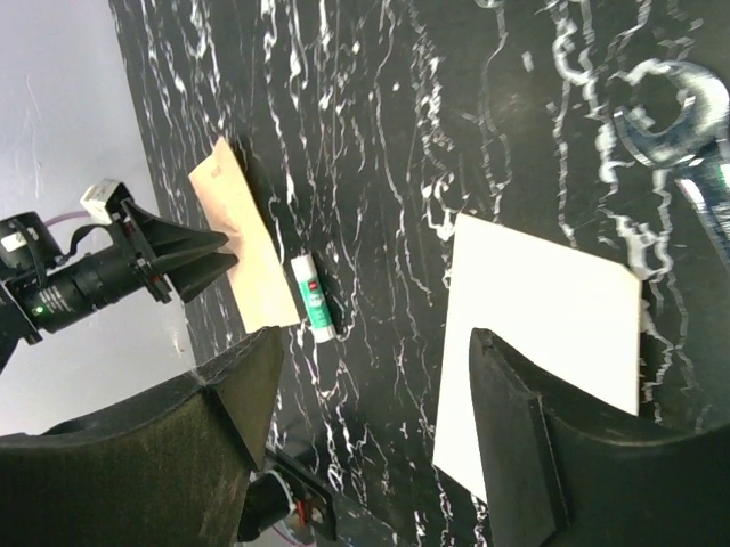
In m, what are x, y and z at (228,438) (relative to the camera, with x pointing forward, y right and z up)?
(0.102, -0.028, -0.034)

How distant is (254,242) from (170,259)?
0.288 ft

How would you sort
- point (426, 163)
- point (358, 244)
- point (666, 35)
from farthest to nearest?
point (358, 244) → point (426, 163) → point (666, 35)

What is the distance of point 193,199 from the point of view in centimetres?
65.8

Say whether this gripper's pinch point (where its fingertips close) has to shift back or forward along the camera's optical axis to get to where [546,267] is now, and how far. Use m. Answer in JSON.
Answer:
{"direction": "forward", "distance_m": 0.133}

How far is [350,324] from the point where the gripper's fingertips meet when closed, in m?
0.307

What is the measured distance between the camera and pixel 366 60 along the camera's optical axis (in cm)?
35.3

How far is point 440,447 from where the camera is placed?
1.317ft

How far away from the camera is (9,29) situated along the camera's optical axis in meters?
0.675

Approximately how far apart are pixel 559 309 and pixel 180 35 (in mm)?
512

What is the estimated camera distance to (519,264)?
29.7cm

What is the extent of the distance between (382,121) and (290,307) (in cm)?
24.6

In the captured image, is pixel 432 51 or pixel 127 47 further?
pixel 127 47

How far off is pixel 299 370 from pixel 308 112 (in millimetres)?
282

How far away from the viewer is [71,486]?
0.176 feet

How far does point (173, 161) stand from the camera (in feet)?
2.205

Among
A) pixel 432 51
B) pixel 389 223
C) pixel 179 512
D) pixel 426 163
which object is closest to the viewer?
pixel 179 512

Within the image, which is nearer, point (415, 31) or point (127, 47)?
point (415, 31)

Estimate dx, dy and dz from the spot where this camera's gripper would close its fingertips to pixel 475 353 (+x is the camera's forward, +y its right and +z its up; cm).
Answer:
(-2.0, 2.7, -0.2)

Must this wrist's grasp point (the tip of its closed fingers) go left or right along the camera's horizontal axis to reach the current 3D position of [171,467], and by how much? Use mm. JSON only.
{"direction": "left", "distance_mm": 32}

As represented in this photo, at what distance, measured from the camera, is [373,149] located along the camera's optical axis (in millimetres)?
371

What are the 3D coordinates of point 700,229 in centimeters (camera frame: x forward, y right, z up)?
(21.6, 15.5, 2.0)

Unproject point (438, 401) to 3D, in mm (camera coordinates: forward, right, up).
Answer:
(389, 59, -102)

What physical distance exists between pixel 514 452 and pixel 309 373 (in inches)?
18.36

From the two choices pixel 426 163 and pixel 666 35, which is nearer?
pixel 666 35

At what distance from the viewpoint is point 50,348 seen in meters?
0.747

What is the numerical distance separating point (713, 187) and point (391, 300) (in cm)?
24.3
